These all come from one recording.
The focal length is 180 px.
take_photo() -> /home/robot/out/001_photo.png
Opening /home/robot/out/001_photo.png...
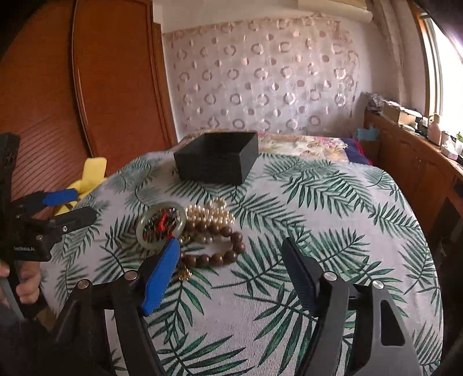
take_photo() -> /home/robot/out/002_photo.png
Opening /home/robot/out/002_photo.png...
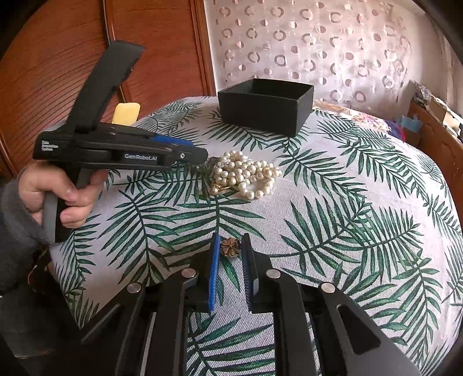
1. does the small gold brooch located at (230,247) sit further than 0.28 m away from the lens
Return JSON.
{"estimate": false}
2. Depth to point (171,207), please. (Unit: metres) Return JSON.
{"estimate_m": 0.168}
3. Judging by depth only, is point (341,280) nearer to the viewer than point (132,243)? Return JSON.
{"estimate": true}
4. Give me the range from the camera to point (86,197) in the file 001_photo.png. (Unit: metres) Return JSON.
{"estimate_m": 0.338}
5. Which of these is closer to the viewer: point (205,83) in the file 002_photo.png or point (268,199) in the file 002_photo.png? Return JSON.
{"estimate": "point (268,199) in the file 002_photo.png"}
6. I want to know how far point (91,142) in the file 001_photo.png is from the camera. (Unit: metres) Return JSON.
{"estimate_m": 0.720}
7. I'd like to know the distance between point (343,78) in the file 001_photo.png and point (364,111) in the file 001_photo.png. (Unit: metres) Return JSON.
{"estimate_m": 0.467}
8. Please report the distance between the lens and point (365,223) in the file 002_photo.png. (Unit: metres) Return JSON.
{"estimate_m": 0.127}
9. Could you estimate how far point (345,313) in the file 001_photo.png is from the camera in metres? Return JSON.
{"estimate_m": 0.046}
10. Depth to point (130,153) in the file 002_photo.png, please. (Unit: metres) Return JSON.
{"estimate_m": 0.116}
